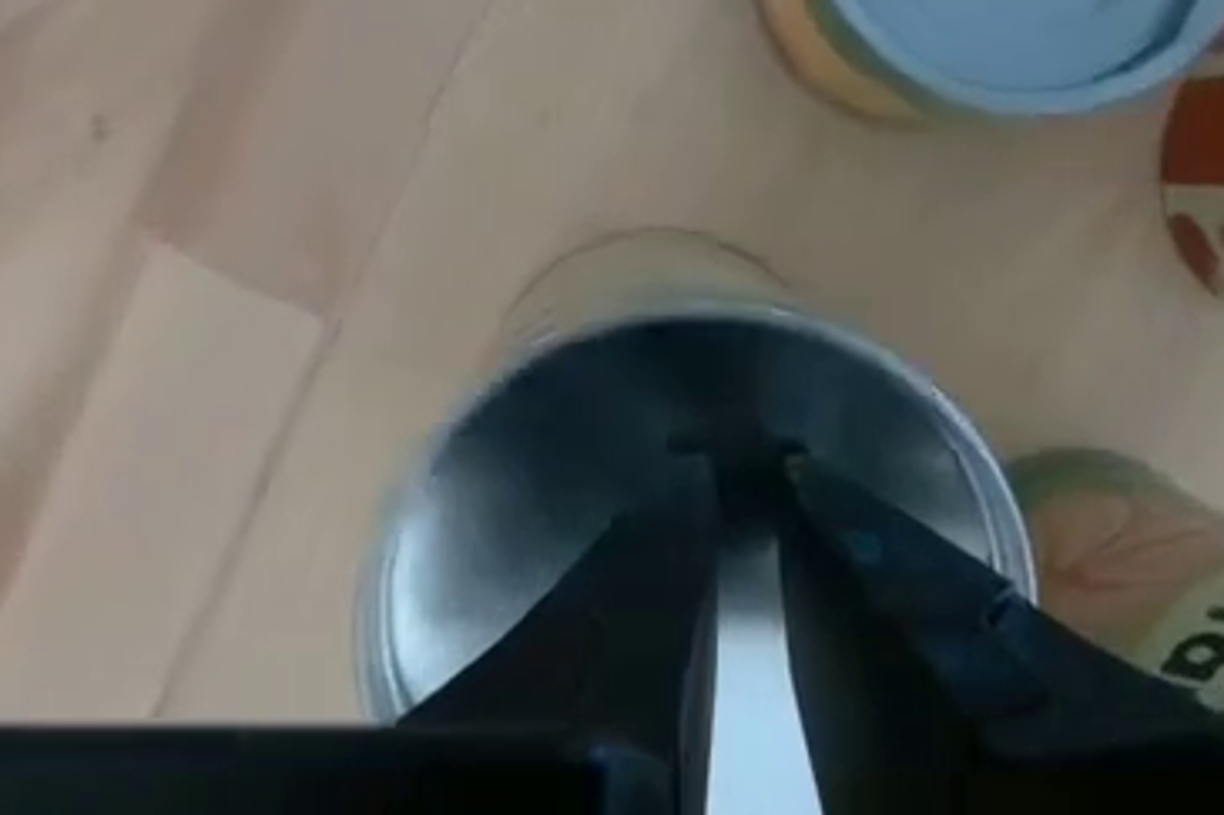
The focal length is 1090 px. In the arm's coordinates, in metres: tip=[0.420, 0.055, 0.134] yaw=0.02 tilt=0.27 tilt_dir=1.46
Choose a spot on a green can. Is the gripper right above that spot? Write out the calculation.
Green can: pixel (1168, 585)
Going straight down, the gripper lands at: (683, 338)
Offset right in the image ≈ 0.062 m
Offset up in the image ≈ -0.022 m
Image right, in the arm's axes = (cos(yaw), sin(yaw)) = (cos(0.02), sin(0.02)) = (1.000, 0.020)
Image up, in the arm's axes = (-sin(yaw), cos(yaw)) = (-0.020, 1.000)
Move = offset right * image right + offset up * image up = 0.062 * (1.000, 0.020) + (-0.022) * (-0.020, 1.000) = (0.062, -0.021) m
Goal = tip + move = (0.420, 0.055) + (0.062, -0.021) = (0.482, 0.034) m
Length of the move = sqrt(0.062^2 + (-0.021)^2) = 0.065 m
Lined up (within 0.02 m)? 0.065 >= 0.02, so no
